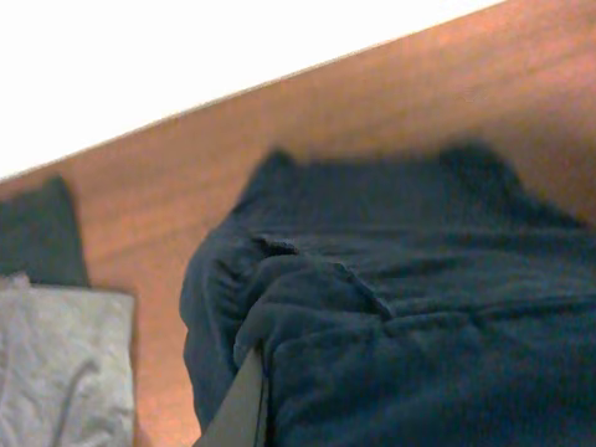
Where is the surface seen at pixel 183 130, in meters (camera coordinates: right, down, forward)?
(-0.148, -0.119, 0.512)

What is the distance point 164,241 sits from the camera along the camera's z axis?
477 mm

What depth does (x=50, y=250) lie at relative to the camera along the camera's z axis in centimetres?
47.6

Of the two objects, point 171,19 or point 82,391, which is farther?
point 82,391

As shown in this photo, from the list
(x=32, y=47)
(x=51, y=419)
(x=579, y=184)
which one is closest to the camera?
(x=32, y=47)

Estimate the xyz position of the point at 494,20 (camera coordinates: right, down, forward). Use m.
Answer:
(0.247, -0.256, 0.515)

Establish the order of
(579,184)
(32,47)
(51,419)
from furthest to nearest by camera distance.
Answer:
1. (579,184)
2. (51,419)
3. (32,47)

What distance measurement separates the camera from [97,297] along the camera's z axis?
0.454 m

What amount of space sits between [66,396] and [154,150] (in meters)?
0.300

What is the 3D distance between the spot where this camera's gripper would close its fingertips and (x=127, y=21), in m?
0.386

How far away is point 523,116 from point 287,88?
11.15 inches

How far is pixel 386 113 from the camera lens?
1.623 feet

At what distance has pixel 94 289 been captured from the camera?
46.7 centimetres

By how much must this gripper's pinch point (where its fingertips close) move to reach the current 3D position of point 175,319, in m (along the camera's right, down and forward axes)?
(-0.135, 0.076, 0.358)

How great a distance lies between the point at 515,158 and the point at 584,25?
0.653 ft

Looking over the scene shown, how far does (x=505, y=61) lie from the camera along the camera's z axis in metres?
0.499

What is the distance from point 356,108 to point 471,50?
0.528 ft

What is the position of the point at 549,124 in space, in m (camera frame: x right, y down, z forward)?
(0.290, -0.114, 0.475)

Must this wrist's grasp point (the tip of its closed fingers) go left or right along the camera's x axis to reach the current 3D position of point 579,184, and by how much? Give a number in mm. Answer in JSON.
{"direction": "right", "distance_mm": 315}

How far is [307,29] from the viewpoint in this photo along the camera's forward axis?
1.512 feet

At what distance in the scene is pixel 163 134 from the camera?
1.682 ft

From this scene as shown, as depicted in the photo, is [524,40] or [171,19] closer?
[171,19]

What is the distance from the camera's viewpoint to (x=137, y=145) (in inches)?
20.15

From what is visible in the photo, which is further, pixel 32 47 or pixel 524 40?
pixel 524 40

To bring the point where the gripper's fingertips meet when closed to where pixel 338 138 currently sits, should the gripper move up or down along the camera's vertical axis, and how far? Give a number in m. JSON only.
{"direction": "up", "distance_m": 0.137}

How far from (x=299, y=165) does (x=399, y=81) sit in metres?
0.164

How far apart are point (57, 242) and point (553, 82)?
2.057ft
